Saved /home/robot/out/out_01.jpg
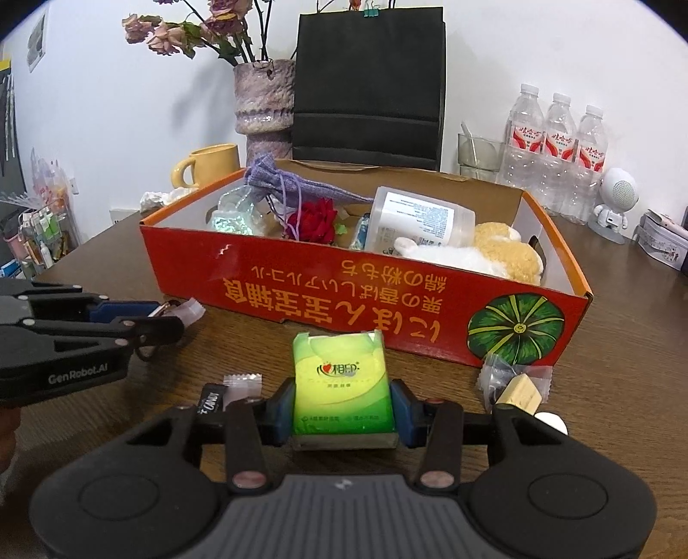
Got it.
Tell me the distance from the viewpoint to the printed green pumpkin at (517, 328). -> 0.170 m
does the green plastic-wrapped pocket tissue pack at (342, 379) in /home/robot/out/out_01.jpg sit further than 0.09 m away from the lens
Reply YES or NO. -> YES
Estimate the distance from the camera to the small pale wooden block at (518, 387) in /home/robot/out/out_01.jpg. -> 0.160 m
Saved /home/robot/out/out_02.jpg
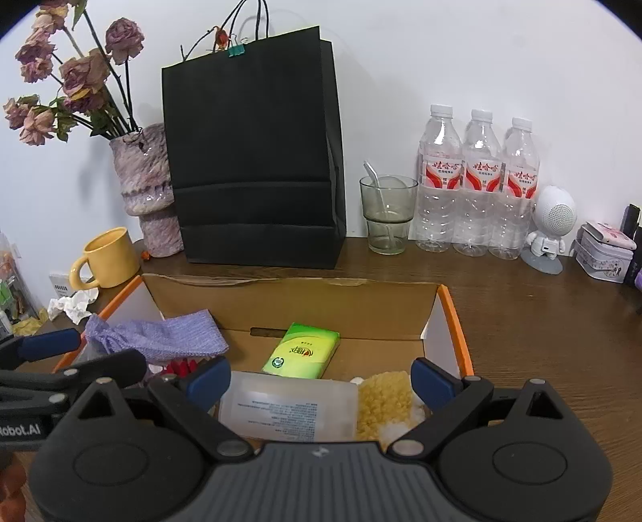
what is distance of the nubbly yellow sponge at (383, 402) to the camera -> 0.179 m
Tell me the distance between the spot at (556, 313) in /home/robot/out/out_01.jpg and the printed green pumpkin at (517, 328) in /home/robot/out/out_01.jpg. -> 0.026 m
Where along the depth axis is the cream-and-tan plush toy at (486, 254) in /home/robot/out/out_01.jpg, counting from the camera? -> 0.214 m
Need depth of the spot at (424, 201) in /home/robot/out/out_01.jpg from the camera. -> 0.241 m
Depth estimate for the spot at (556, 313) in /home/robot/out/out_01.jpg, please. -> 0.156 m
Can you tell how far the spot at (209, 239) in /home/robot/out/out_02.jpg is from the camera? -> 0.442 m
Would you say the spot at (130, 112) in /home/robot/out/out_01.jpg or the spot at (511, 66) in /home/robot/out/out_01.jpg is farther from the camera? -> the spot at (130, 112) in /home/robot/out/out_01.jpg
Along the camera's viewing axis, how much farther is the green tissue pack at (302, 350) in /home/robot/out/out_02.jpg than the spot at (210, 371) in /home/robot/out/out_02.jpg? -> 0.157 m
